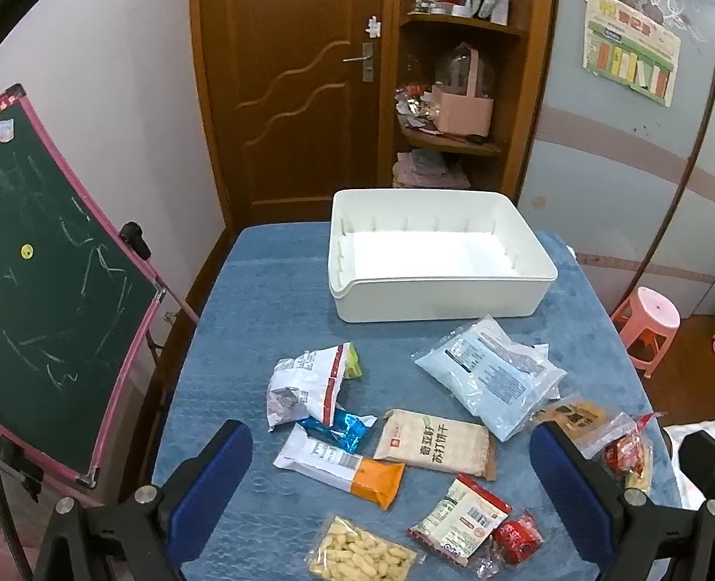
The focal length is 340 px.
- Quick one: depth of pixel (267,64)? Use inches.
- 48 inches
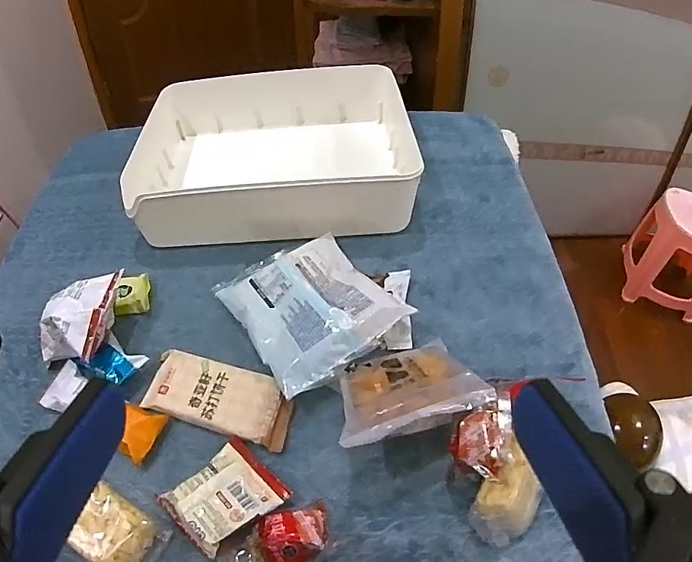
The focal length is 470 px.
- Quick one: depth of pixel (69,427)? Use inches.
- 3 inches
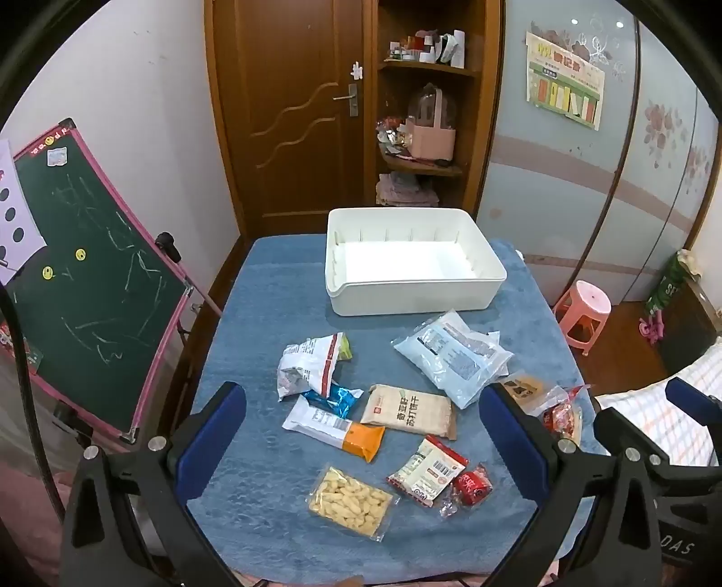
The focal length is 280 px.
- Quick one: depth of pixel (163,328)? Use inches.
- 24 inches
